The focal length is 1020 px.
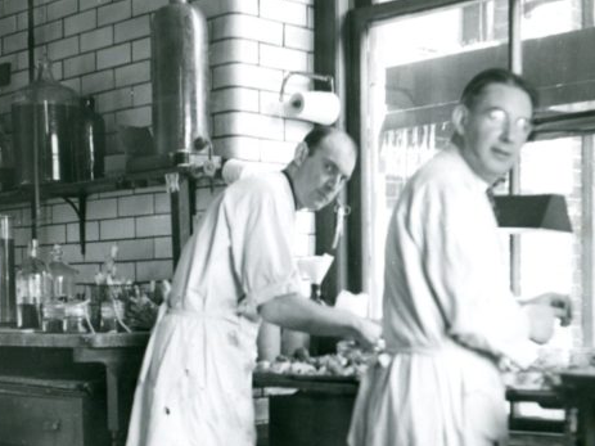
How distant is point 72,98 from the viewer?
4469 mm

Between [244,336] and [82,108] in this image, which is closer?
[244,336]

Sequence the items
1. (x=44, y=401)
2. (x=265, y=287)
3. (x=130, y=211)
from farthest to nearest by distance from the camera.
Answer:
1. (x=130, y=211)
2. (x=44, y=401)
3. (x=265, y=287)

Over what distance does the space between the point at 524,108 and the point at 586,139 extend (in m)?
1.06

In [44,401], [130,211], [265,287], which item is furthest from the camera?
[130,211]

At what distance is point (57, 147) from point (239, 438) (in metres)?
1.87

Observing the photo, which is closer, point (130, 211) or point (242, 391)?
point (242, 391)

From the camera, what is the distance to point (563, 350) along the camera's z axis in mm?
3100

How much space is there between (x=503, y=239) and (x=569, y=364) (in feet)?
2.38

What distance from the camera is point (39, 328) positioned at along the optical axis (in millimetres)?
3955

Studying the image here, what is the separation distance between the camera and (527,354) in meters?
2.30

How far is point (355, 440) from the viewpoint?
2542 mm

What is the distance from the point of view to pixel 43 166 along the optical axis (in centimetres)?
440

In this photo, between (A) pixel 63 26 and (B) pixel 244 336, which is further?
(A) pixel 63 26

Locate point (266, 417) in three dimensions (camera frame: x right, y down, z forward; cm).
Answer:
(-12, 75, 395)

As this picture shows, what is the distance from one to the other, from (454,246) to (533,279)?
130cm

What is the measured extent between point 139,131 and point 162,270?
0.58m

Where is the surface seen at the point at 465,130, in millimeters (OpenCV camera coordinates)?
(399, -220, 2436)

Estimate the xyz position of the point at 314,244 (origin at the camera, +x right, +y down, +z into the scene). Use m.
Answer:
(0.07, 0.09, 4.15)

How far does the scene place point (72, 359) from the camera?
361 cm

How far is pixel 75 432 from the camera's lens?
348cm

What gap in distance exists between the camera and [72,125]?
4.45 m

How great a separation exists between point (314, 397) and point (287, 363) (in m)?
0.35
